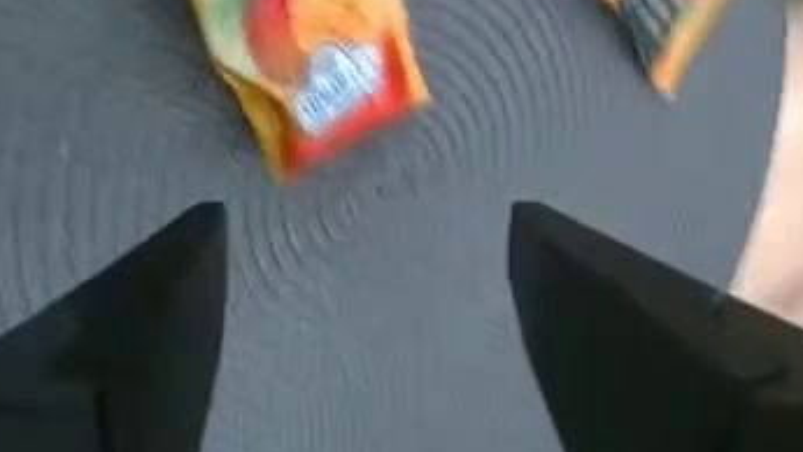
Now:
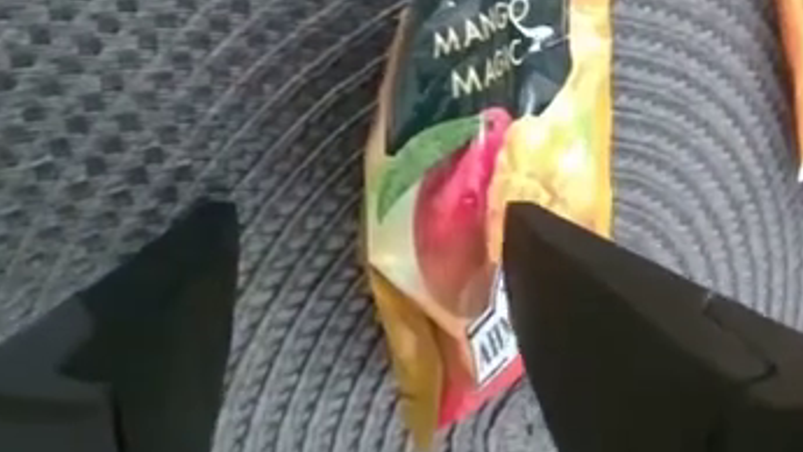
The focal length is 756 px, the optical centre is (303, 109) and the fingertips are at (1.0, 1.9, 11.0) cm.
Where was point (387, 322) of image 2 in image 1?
[243, 104]
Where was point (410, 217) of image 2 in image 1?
[240, 30]
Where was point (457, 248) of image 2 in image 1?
[281, 48]
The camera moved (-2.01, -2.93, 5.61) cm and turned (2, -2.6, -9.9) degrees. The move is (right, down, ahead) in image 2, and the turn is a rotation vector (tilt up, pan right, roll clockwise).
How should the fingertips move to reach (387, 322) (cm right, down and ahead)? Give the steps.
In image 1: (243, 104)
Lens distortion: small
Without the rotation = (243, 104) rotated by (-2, 2.6, 9.9) degrees = (277, 123)
Disparity in y = 123 - 322 = -199 px
Pixels from centre = 123 - 109 = 14 px
Depth = (focal length * move down - pixels from centre * move ahead) / disparity = (756 * (-2.93) - 14 * 5.61) / (-199) = (-2215.08 - 78.54) / (-199) = -2293.62 / (-199) = 11.5 cm
Right of the camera = (x - centre x) * depth / focal length = (387 - 303) * 11.5 / 756 = 1.3 cm
Down from the camera = (y - centre y) * depth / focal length = (322 - 109) * 11.5 / 756 = 3.2 cm
From the fingertips = (right, down, depth) - fingertips = (1.3, 3.2, 11.5) - (1.0, 1.9, 11.0) = (0.3, 1.3, 0.5) cm
Between the fingers? maybe
